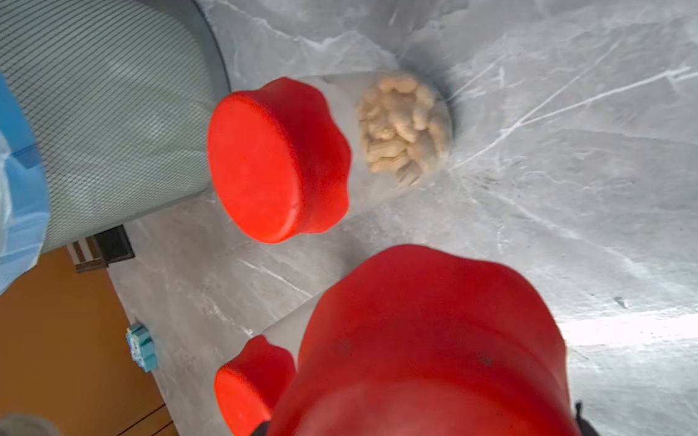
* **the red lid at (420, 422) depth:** 2.7 inches
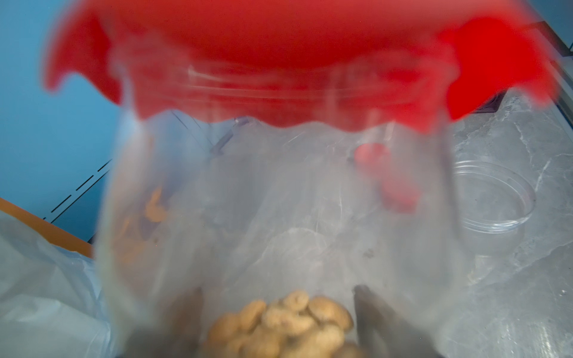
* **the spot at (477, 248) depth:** 9.8 inches
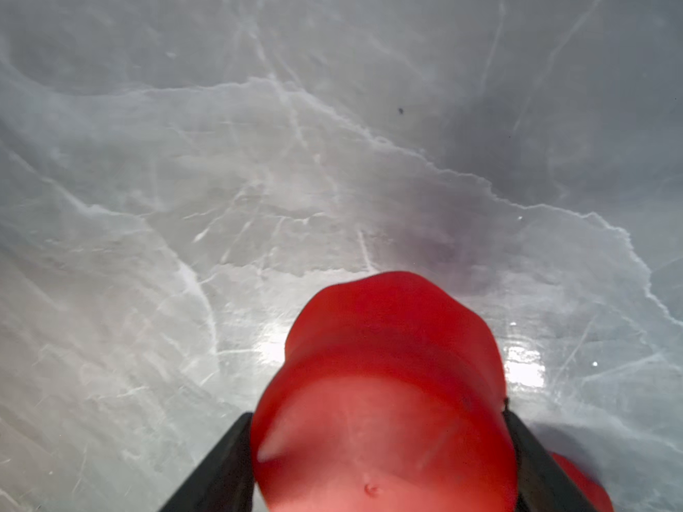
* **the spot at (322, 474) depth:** 3.2 inches
